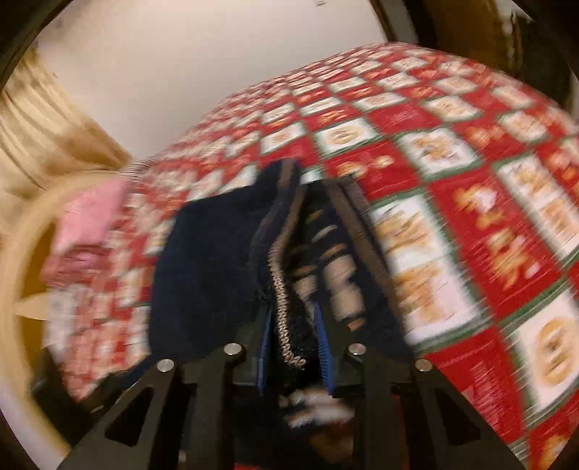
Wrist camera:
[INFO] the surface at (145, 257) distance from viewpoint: 16.1 in
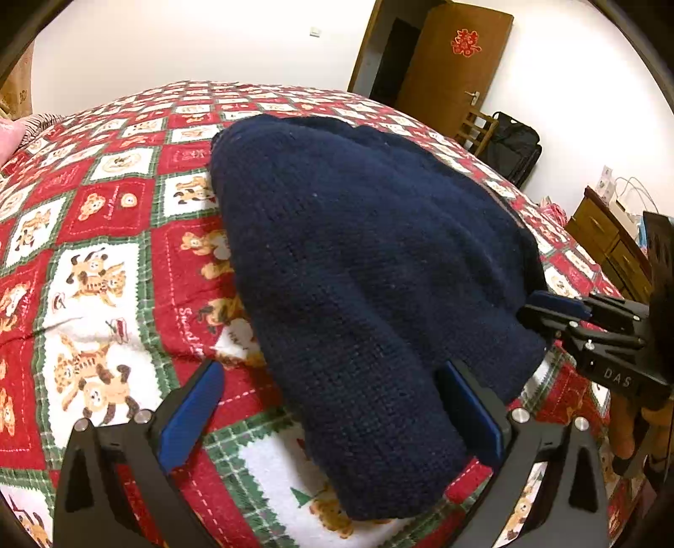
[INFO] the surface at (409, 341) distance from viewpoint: 3.9 in
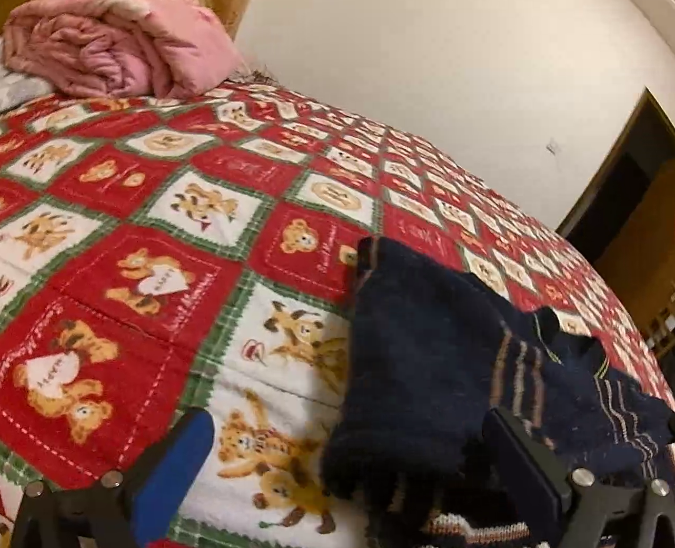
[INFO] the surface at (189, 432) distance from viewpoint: 3.3 in
